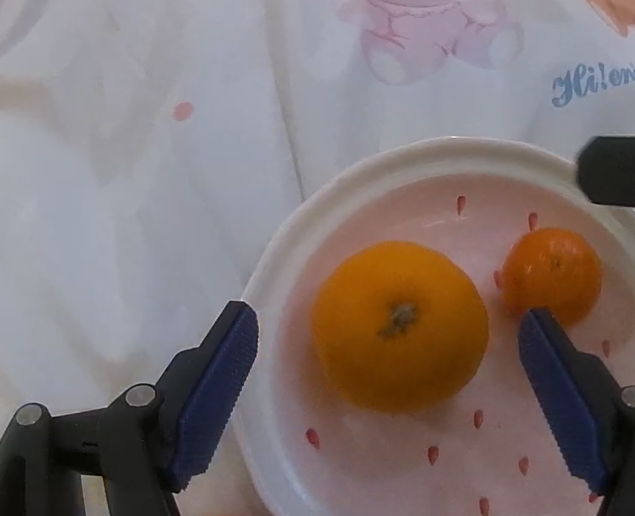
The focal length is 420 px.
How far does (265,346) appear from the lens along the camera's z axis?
0.520 ft

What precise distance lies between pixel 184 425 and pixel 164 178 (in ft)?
0.446

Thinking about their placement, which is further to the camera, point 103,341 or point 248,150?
point 248,150

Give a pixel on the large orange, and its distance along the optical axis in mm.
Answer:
(400, 325), 127 mm

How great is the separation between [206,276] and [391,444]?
3.99 inches

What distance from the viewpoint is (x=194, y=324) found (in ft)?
0.546

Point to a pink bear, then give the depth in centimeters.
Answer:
[419, 7], 21.9 centimeters

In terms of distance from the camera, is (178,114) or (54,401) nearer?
(54,401)

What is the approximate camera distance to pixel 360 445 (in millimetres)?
160

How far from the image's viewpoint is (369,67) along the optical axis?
0.206 m

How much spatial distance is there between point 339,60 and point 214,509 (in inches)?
8.59

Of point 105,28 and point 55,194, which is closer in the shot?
point 55,194

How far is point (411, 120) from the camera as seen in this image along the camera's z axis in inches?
7.77

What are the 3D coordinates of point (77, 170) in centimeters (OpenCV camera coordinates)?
(-12.6, -4.0, 19.2)

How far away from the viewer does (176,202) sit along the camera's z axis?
0.182m

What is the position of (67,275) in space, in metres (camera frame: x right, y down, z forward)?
(-0.116, 0.012, 0.171)

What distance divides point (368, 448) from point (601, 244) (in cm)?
13.8

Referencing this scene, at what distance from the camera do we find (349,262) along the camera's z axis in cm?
14.5

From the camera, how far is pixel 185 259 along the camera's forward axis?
0.175 metres
